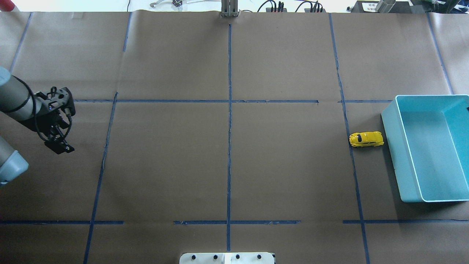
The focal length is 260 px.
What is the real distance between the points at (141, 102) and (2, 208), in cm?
50.7
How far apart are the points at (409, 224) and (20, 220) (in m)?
1.15
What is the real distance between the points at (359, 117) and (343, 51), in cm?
27.6
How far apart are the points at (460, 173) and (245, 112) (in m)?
0.71
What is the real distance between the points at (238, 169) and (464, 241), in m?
0.69
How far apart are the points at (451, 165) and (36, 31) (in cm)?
155.5
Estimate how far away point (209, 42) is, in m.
0.99
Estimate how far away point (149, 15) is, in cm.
102.6
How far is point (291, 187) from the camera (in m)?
0.79
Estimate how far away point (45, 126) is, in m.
0.67
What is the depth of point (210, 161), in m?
0.82
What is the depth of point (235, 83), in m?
0.93
